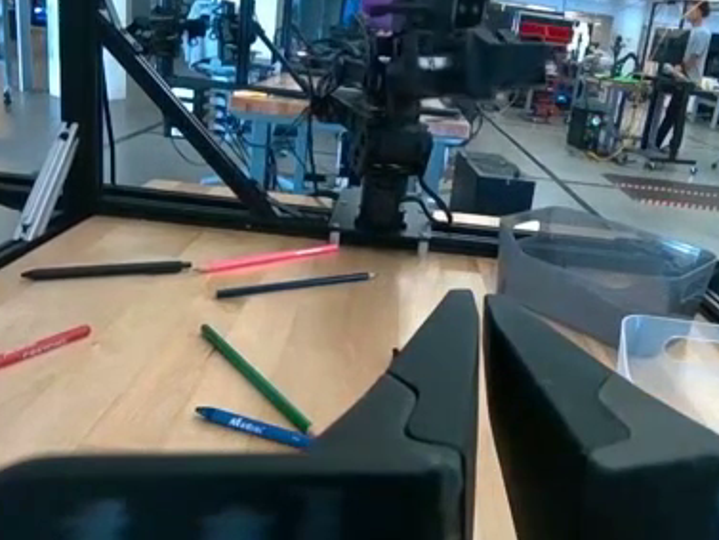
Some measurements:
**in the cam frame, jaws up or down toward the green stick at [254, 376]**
Down

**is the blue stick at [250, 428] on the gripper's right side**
No

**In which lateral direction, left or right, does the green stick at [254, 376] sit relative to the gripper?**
Left

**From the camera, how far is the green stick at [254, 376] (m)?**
0.445 metres

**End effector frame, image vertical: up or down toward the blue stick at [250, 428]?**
Down

